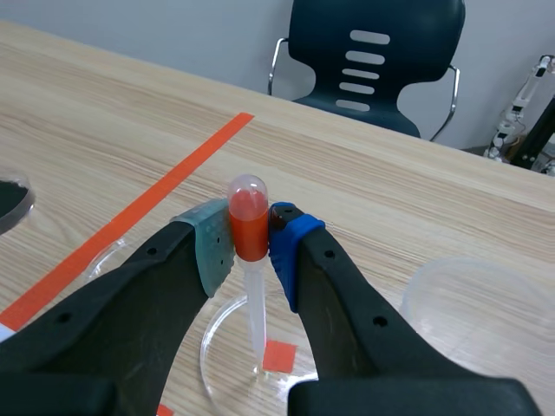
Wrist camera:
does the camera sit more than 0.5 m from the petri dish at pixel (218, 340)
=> no
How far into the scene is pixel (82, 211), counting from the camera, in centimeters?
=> Approximately 29.1 cm.
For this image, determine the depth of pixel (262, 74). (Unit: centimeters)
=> I'd estimate 110.7 cm.
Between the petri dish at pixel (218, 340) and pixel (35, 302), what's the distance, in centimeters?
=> It comes to 12.9 cm.
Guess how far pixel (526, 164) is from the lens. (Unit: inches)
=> Estimated at 61.0 in.
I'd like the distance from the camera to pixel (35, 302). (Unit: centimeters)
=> Looks like 22.7 cm.
